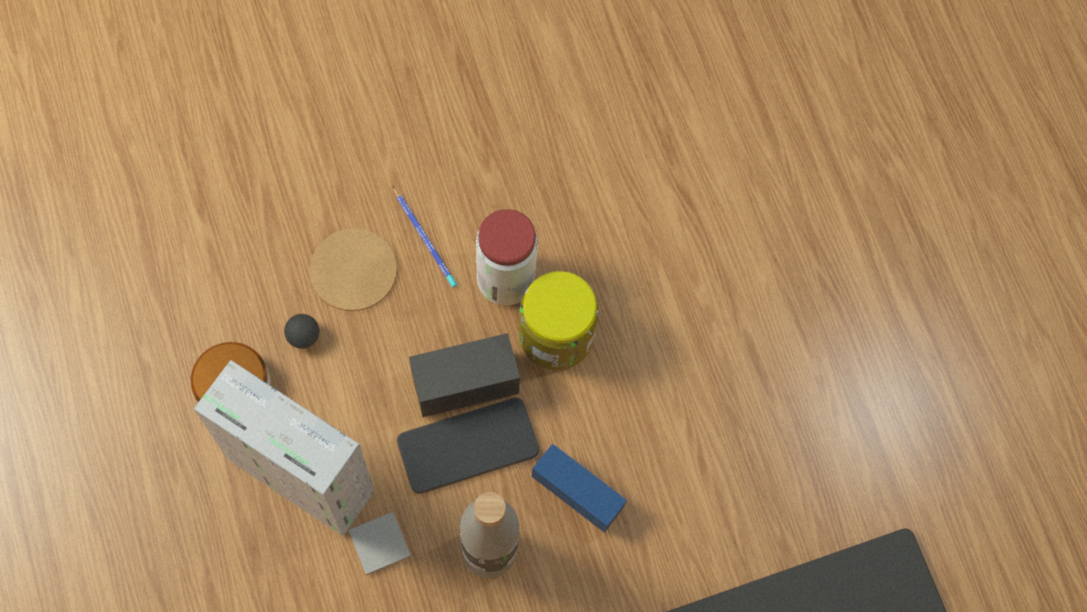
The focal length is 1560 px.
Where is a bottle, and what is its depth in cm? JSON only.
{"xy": [489, 536], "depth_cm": 154.1}
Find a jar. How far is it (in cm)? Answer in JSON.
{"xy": [557, 320], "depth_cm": 168.8}
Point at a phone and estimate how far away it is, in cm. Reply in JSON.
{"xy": [467, 445], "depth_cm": 174.0}
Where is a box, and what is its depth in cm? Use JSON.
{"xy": [286, 447], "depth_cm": 152.2}
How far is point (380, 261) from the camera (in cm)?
181.3
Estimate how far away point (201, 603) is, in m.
1.68
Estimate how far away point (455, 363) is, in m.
1.71
